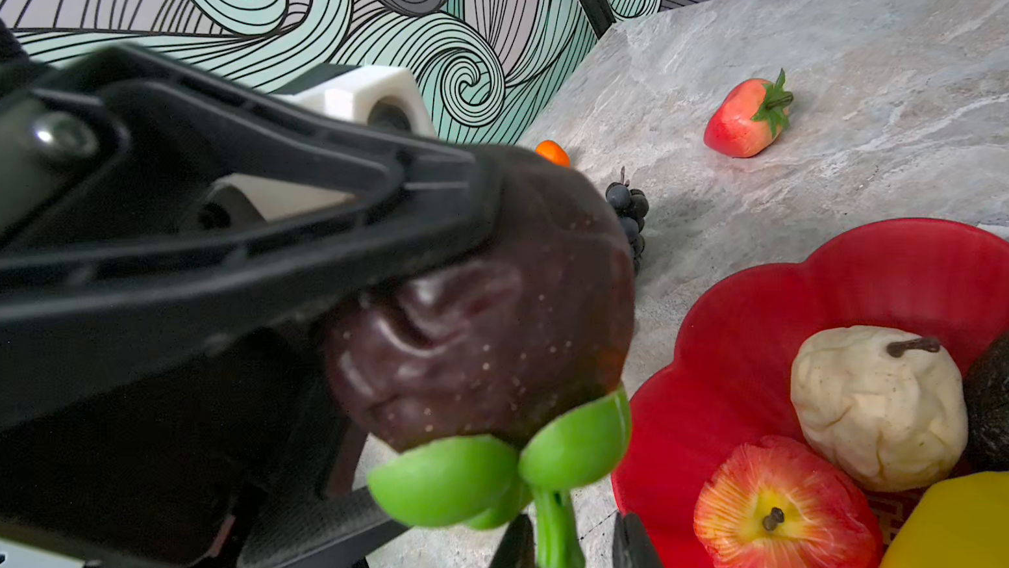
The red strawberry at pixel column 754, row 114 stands 5 cm high.
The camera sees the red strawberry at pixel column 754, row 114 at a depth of 36 cm.
